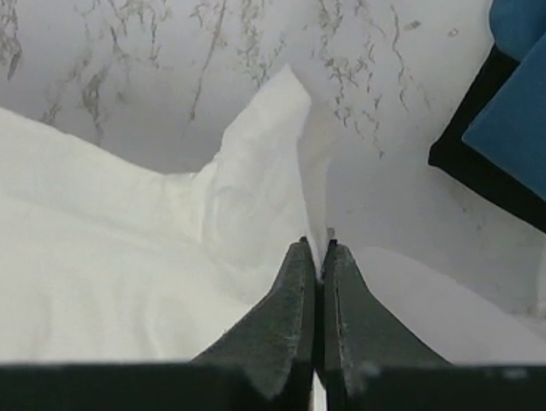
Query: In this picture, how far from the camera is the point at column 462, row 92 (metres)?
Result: 0.352 m
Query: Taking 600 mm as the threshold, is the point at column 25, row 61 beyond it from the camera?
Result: no
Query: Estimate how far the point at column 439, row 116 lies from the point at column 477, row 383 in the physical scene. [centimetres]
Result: 34.1 cm
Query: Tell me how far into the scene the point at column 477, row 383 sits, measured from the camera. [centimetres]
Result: 3.4 cm
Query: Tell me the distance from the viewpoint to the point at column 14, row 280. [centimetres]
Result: 41.4 cm
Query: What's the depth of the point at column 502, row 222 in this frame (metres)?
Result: 0.346 m
